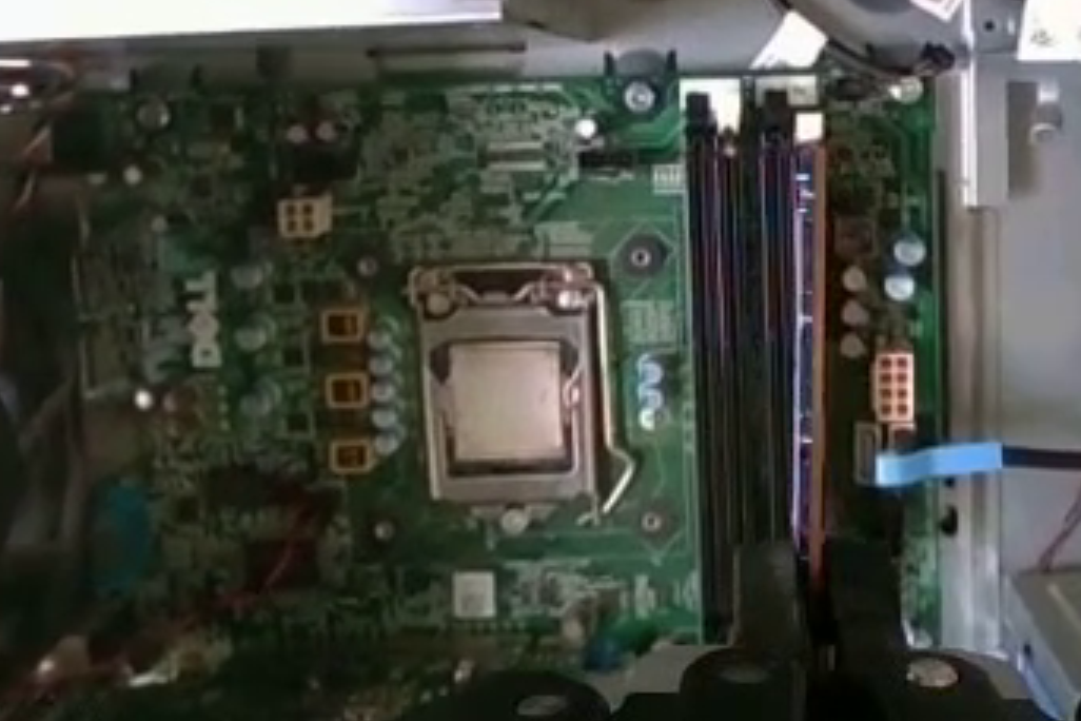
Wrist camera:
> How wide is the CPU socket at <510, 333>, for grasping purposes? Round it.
It measures about 2 in.
